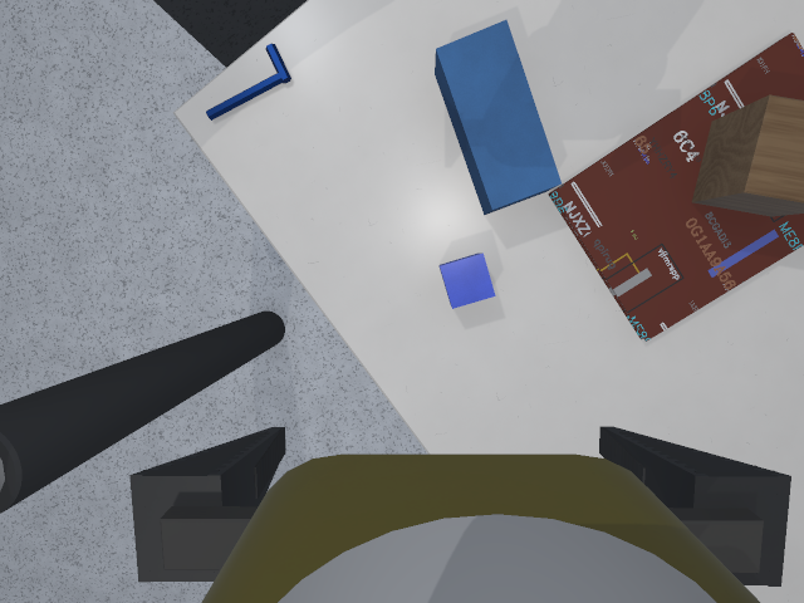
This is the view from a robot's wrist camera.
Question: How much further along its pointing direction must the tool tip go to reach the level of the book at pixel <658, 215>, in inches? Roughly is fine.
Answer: I'd say 8 in.

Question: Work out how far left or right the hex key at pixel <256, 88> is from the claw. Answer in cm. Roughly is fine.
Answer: That's 13 cm left.

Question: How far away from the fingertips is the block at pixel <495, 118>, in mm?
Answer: My estimate: 240 mm.

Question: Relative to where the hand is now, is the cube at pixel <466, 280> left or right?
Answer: Should be right.

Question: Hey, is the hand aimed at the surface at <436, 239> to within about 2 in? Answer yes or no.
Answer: No

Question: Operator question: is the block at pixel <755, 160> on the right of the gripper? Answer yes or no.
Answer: Yes

